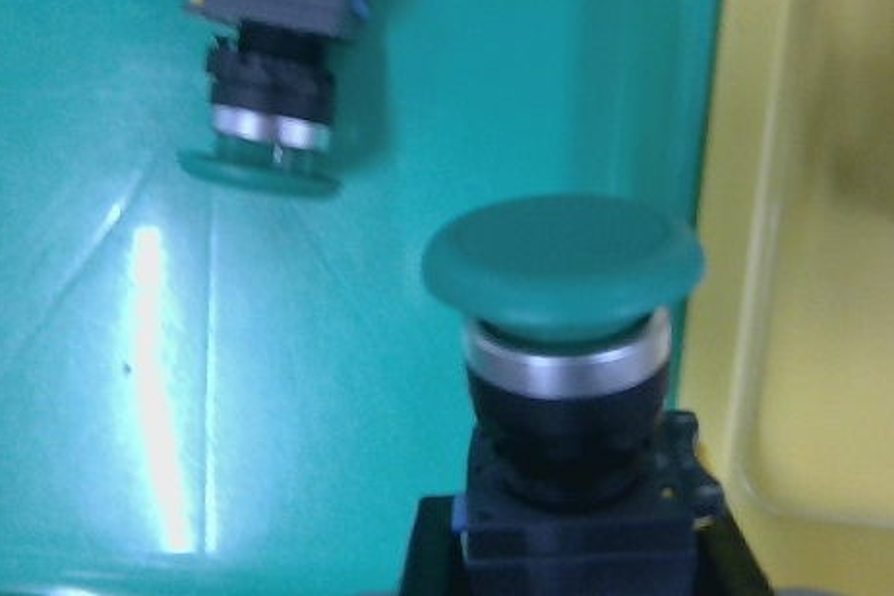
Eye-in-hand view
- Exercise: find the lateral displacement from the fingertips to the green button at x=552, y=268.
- Left 0.5 cm
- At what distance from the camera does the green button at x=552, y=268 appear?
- Roughly 12.8 cm
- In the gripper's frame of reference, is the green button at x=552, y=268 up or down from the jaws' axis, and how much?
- Up 5.5 cm
